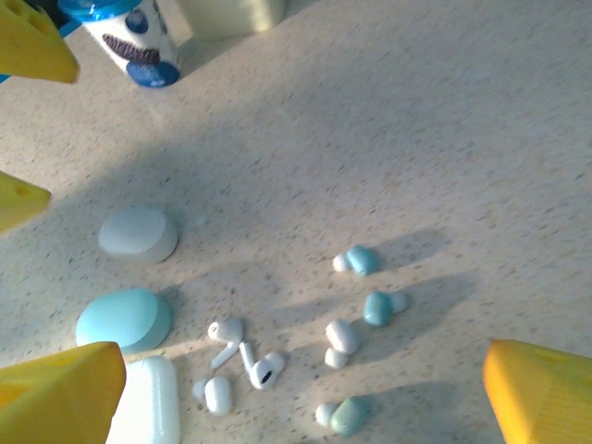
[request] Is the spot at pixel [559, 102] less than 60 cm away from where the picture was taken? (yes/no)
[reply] yes
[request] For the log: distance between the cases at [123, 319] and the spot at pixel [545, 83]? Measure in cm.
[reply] That's roughly 36 cm.
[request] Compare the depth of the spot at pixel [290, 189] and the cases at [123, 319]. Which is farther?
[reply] Farther: the spot at pixel [290, 189]
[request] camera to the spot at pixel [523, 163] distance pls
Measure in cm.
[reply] 25 cm.
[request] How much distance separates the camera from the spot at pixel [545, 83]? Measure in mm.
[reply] 287 mm from the camera.
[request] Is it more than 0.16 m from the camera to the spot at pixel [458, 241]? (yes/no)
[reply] yes
